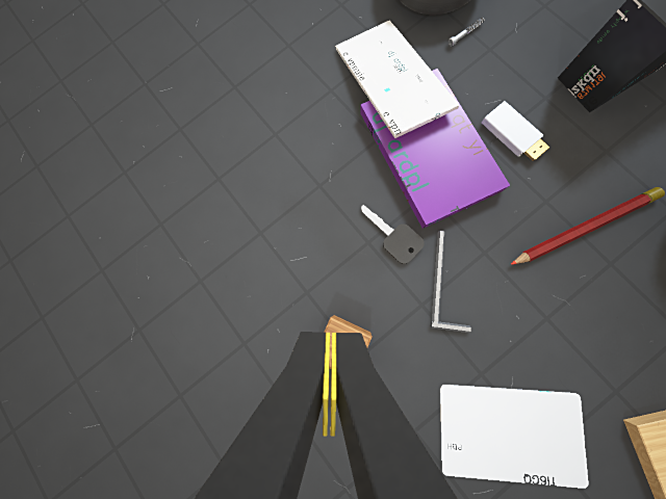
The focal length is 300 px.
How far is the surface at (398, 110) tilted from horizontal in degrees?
10 deg.
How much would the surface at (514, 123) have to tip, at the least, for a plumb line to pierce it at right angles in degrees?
0 deg.
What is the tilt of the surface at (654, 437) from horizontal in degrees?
0 deg.
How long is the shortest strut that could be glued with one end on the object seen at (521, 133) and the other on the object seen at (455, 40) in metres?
0.062 m.
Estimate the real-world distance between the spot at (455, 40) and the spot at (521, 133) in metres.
0.092 m.
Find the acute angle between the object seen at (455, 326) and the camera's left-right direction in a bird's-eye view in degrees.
83 deg.
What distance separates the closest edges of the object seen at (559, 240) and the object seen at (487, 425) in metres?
0.081 m.
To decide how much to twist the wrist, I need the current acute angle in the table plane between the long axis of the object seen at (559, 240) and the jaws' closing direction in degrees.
27 deg.
